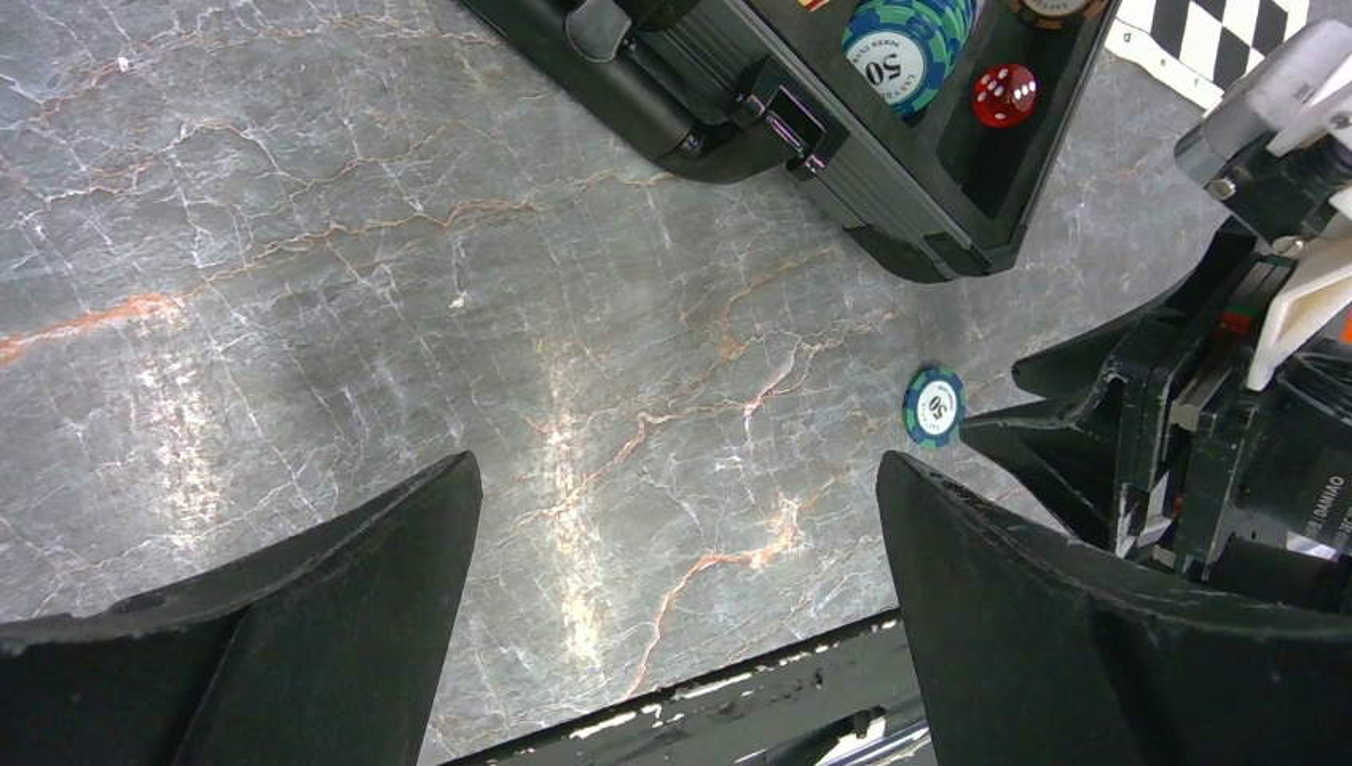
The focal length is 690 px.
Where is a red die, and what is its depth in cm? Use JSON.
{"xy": [1006, 86], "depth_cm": 26.6}
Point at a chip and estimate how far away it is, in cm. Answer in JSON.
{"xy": [936, 402], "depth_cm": 33.3}
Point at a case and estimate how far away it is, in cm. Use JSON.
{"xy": [719, 80], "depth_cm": 21.9}
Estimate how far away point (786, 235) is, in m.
0.288
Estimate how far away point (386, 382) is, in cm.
22.2
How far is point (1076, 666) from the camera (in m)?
0.074
